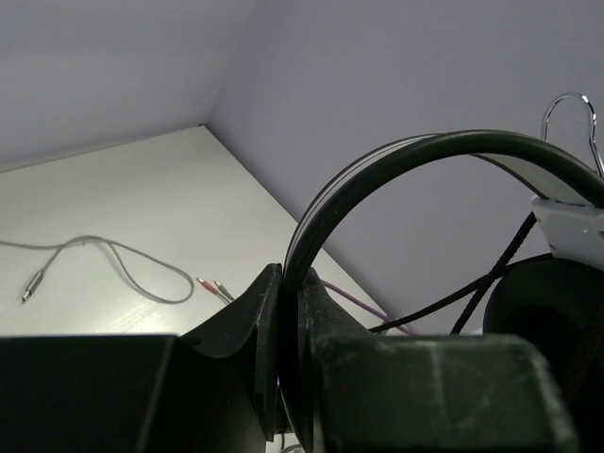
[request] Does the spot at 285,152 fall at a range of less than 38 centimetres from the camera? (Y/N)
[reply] N.
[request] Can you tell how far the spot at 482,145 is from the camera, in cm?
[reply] 11.3 centimetres.
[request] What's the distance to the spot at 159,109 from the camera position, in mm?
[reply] 839 millimetres.
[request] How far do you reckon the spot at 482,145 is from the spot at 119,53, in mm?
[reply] 726 millimetres.
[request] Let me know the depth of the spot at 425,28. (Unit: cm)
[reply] 65.0 centimetres.
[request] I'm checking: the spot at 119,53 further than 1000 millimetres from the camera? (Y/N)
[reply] N.
